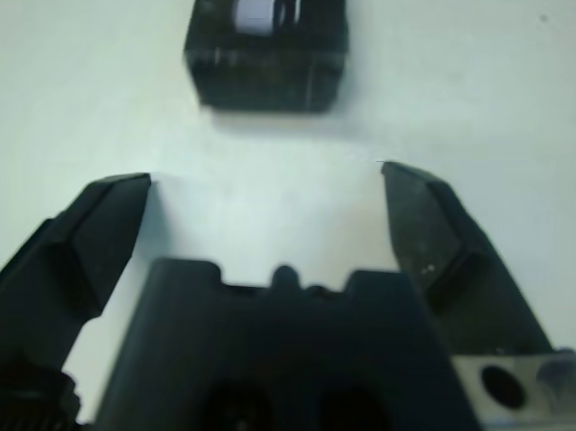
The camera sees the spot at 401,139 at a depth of 4.7 inches.
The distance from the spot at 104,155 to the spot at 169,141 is 1.0 inches.
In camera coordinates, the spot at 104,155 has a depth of 4.3 inches.
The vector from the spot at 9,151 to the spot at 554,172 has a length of 8.3 inches.
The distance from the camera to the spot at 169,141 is 4.4 inches.
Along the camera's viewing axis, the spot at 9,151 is 4.2 inches out.
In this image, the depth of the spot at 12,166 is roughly 4.1 inches.
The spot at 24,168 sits 4.1 inches from the camera.
